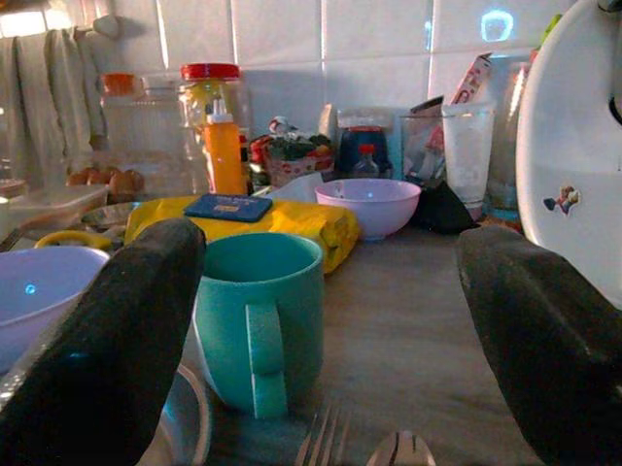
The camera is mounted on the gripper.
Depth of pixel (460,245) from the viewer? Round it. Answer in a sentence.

Along the camera's viewing axis, pixel (460,245) is 0.09 metres out.

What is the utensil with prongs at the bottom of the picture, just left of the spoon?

It is a metal fork.

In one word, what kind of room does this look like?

Kitchen

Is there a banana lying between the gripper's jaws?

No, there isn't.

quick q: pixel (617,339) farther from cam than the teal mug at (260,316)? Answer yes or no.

No

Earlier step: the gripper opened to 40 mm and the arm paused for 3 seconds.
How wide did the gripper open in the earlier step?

The gripper opened to 40 mm.

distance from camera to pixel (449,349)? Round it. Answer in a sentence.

From the lens, pixel (449,349) is about 0.27 metres away.

